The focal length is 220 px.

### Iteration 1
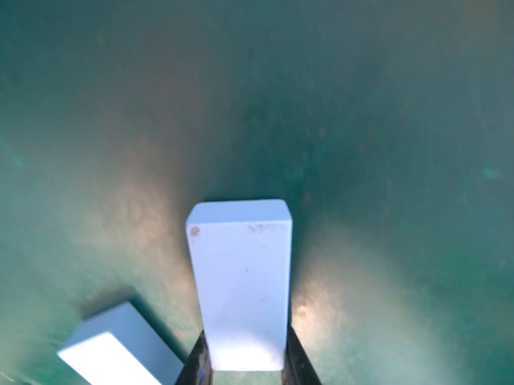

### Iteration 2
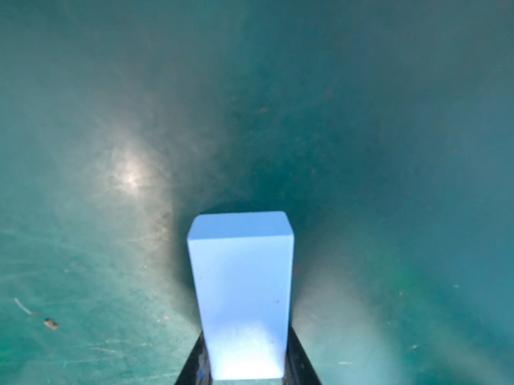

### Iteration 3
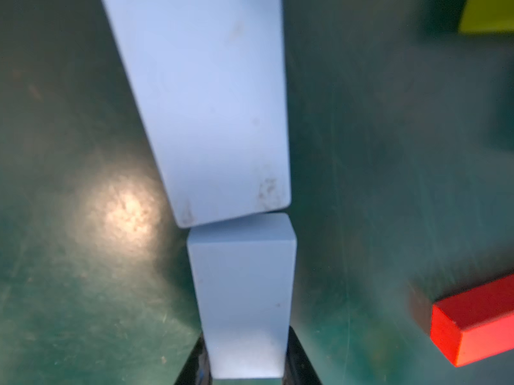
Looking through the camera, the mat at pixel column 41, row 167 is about five centimetres away.
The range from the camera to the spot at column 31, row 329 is eight centimetres.
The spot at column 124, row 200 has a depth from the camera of six centimetres.
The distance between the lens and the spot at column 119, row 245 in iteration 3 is seven centimetres.
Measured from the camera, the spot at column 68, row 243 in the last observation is six centimetres away.
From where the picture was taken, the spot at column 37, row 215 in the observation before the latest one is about seven centimetres away.
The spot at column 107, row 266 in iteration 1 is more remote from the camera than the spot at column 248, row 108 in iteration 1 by two centimetres.
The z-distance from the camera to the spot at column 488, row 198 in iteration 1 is seven centimetres.
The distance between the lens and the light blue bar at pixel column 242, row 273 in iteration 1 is six centimetres.
